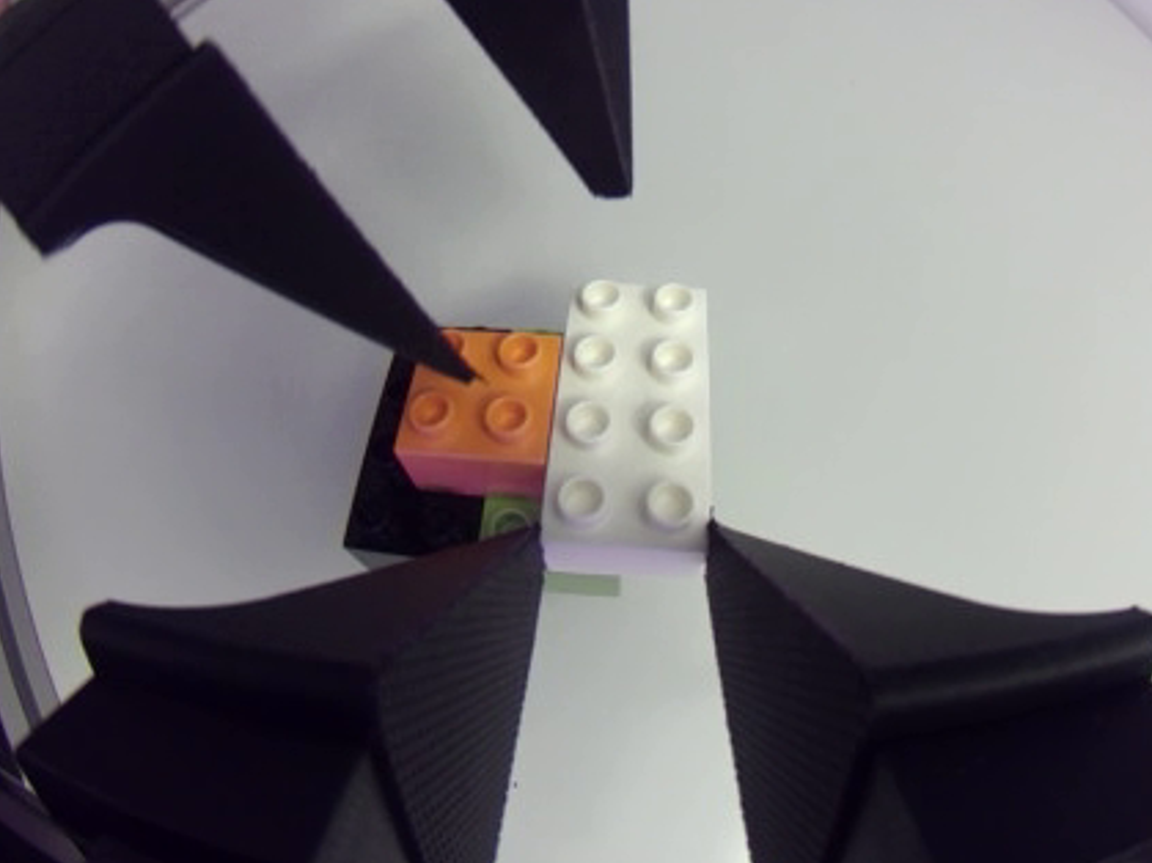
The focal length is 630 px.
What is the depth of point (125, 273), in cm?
21.2
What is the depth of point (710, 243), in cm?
23.0
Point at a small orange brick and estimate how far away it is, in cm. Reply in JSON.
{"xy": [471, 441], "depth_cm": 12.4}
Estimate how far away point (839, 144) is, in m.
0.25
